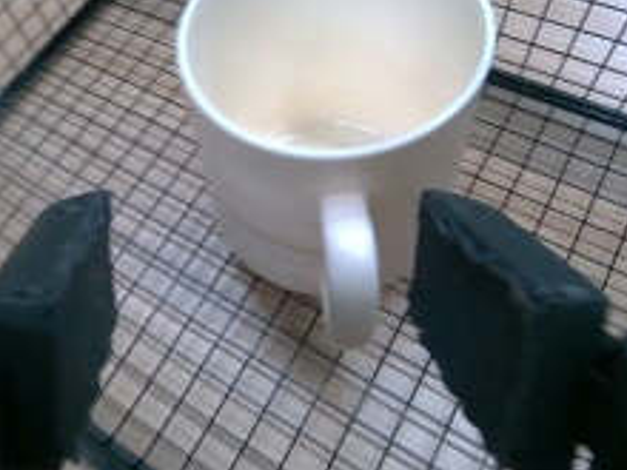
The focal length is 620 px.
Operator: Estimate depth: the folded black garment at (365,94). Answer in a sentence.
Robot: No folded black garment in view, so I can't say.
